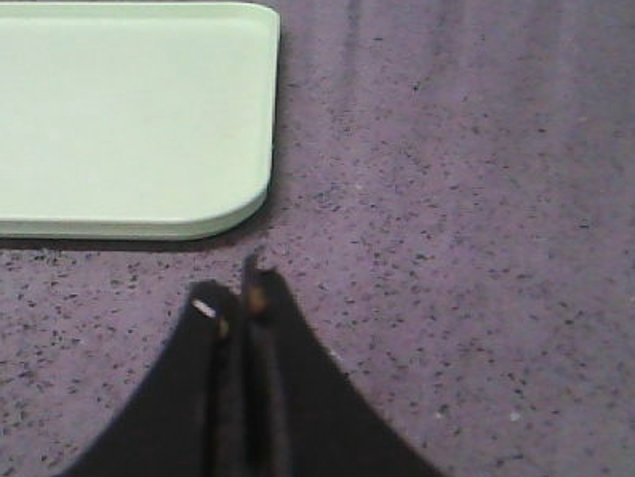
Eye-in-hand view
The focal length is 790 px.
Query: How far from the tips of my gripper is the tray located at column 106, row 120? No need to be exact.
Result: 27 centimetres
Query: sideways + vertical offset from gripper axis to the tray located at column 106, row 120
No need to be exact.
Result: 6 centimetres left, 6 centimetres down
